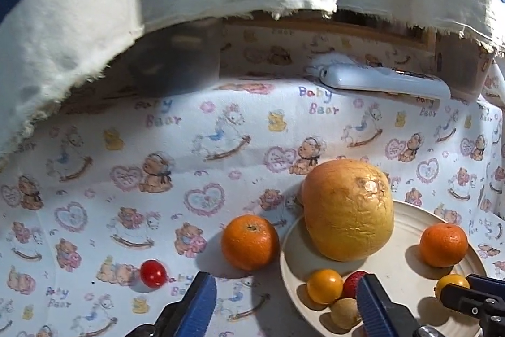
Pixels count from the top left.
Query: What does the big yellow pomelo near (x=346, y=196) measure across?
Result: 7.1 cm, roughly.
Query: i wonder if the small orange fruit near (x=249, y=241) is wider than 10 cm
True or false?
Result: false
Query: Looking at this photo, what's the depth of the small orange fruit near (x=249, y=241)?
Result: It's about 22.0 cm away.
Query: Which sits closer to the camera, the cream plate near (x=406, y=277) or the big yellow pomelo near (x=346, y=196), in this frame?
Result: The big yellow pomelo sits closer.
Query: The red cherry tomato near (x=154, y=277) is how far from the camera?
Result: It's roughly 20.7 cm from the lens.
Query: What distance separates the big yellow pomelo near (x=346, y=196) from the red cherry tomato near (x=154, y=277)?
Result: I'd say 16.8 cm.
